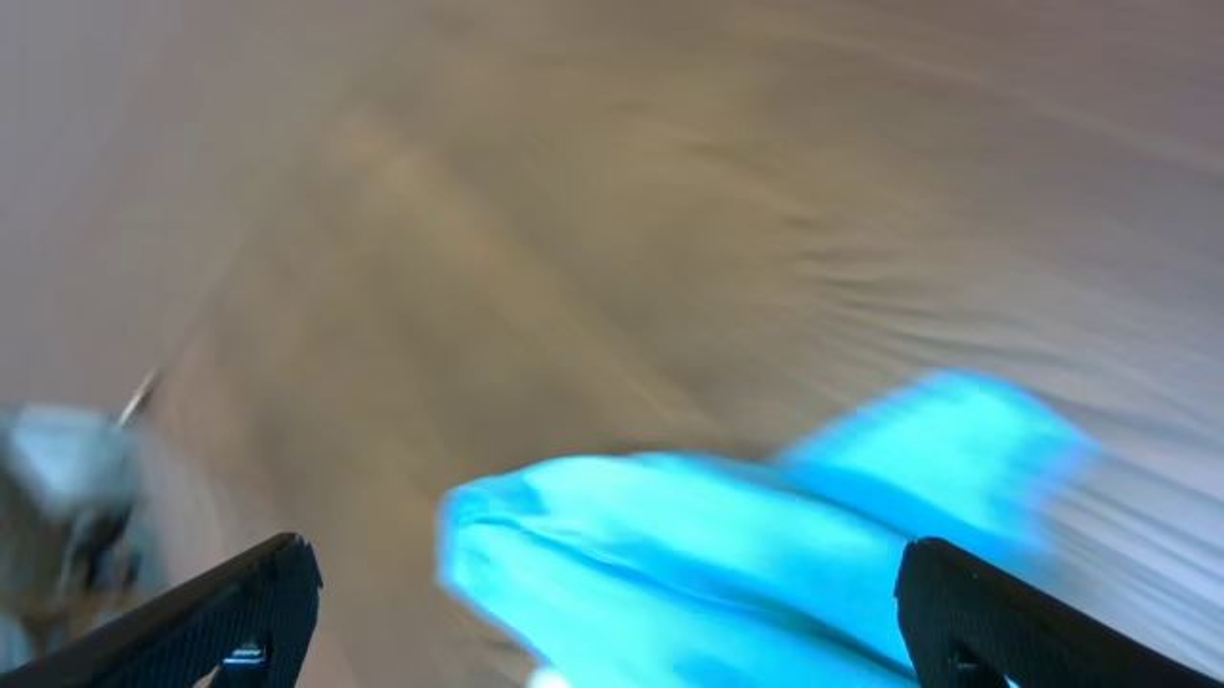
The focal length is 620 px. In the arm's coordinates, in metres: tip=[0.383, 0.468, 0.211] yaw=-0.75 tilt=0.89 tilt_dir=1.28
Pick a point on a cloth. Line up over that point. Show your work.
Cloth: at (677, 570)
Where the gripper would land: (841, 564)
Offset right in the picture ≈ -0.077 m
Offset up in the picture ≈ -0.004 m
Picture right, in the arm's axes = (cos(yaw), sin(yaw)) = (cos(-0.75), sin(-0.75)) = (0.732, -0.682)
Picture up, in the arm's axes = (-sin(yaw), cos(yaw)) = (0.682, 0.732)
Move = offset right × picture right + offset up × picture up = -0.077 × (0.732, -0.682) + (-0.004) × (0.682, 0.732) = (-0.059, 0.050) m
Goal = tip + move = (0.383, 0.468) + (-0.059, 0.050) = (0.324, 0.518) m
Distance to move = √((-0.059)² + 0.050²) = 0.077 m
Lined up before moving (within 0.02 m)? 0.077 ≥ 0.02, so no
